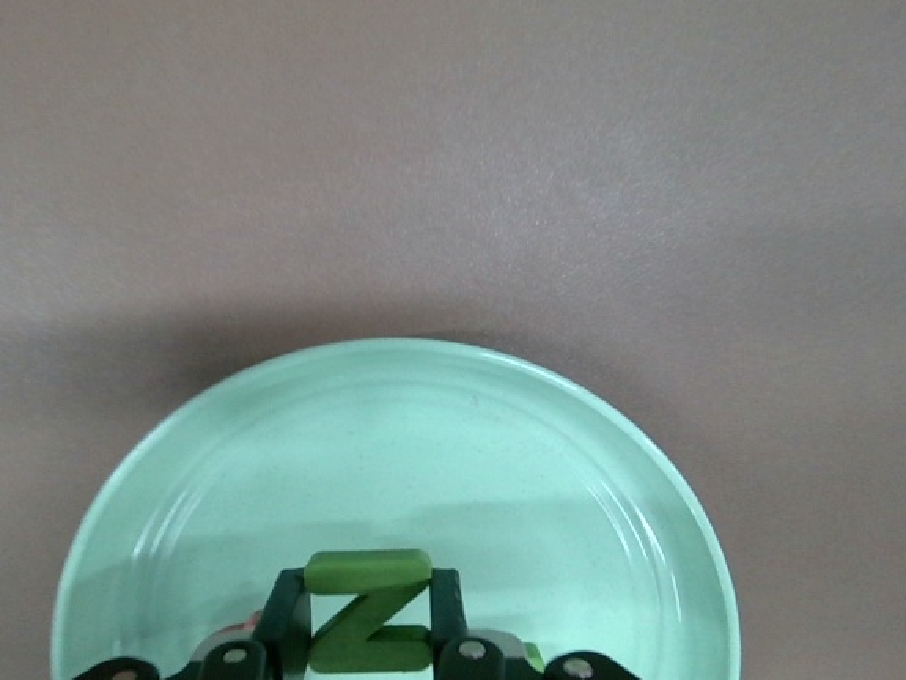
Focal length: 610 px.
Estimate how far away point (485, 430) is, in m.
0.182
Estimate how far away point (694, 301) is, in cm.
18.3
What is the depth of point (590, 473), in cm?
17.9
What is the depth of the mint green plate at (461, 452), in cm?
16.7
